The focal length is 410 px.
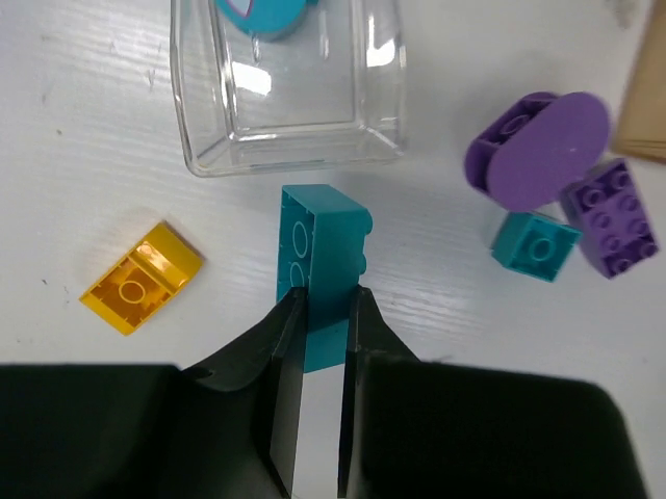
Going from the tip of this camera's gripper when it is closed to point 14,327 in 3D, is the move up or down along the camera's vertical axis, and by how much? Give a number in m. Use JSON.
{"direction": "down", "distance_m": 0.026}

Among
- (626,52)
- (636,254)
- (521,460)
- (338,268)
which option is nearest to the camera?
(521,460)

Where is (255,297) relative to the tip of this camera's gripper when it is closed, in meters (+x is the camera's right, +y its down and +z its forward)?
(-0.039, 0.009, 0.089)

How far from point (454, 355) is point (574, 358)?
86 mm

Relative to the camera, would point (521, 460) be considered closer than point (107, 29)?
Yes

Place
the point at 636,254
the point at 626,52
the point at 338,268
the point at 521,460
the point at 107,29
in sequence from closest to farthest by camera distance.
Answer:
1. the point at 521,460
2. the point at 338,268
3. the point at 107,29
4. the point at 626,52
5. the point at 636,254

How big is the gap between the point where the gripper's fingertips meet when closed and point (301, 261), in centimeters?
1.5

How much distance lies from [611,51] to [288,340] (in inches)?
8.74

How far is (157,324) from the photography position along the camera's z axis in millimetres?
240

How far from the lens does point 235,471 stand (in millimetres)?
60

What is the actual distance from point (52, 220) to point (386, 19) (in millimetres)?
197

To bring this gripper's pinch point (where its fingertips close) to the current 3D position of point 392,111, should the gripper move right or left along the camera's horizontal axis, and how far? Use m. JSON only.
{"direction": "right", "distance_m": 0.036}

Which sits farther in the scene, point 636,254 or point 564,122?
point 636,254

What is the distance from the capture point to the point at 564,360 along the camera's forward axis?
0.27 meters

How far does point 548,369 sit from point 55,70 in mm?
333

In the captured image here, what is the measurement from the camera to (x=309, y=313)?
0.14 metres

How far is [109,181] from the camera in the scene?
207 millimetres

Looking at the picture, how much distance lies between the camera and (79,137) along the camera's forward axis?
19.9 cm

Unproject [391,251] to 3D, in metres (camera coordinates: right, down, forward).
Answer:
(0.034, -0.001, 0.234)

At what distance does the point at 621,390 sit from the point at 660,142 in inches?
6.85

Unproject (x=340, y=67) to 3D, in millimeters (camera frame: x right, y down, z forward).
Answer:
(4, -90, 196)

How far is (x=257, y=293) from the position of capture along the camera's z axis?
237 millimetres

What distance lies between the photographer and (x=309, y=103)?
0.660 feet

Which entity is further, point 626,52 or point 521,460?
point 626,52

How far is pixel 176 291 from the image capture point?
209 millimetres

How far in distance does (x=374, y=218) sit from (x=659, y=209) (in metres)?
0.17

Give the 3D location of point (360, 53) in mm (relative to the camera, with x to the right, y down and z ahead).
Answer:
(13, -96, 195)
